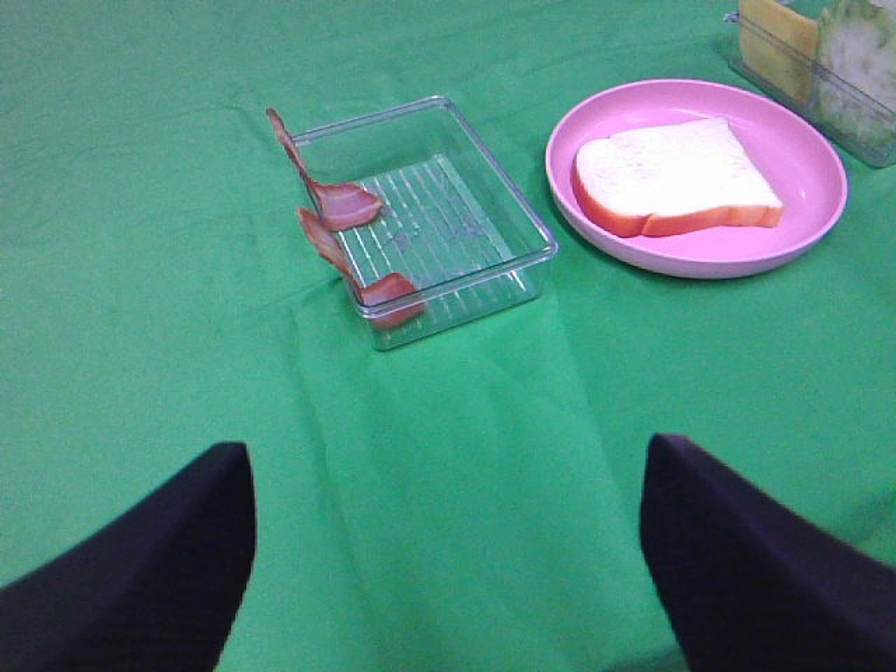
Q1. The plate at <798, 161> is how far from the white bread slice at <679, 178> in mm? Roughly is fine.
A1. 102

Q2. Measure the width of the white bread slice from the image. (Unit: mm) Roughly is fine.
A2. 133

